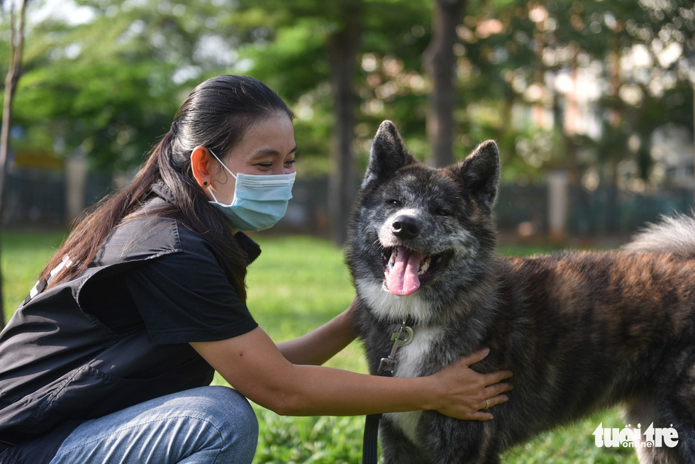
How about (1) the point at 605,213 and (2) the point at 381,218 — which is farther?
(1) the point at 605,213

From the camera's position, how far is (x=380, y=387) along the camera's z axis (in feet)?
7.50

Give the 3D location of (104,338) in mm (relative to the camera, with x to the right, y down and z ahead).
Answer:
(-913, 401, 2154)

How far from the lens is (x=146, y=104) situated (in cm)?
1875

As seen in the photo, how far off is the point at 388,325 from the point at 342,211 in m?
12.6

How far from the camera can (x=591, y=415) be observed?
9.52 ft

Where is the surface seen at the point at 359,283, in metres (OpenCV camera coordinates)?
(0.06, 0.25, 2.79)

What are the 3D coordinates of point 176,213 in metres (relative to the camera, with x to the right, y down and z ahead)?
(-0.67, -0.07, 2.25)

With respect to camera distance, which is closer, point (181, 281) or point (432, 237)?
point (181, 281)

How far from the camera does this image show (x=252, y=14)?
1533 cm

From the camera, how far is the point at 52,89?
1708cm

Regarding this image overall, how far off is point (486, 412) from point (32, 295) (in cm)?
196

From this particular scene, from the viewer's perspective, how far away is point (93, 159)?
19.1 meters

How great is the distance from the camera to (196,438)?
2.14 meters

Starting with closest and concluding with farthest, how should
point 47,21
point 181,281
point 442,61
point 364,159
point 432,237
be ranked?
point 181,281 < point 432,237 < point 364,159 < point 47,21 < point 442,61

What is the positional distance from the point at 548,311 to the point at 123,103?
1805 cm

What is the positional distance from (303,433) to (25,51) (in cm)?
560

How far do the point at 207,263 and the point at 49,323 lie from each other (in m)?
0.64

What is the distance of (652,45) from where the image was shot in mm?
7262

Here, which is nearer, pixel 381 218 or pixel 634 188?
pixel 381 218

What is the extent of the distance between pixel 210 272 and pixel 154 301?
22cm

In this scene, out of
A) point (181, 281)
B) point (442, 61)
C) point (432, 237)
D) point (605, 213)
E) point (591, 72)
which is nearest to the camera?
point (181, 281)

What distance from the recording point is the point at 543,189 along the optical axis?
59.0 ft
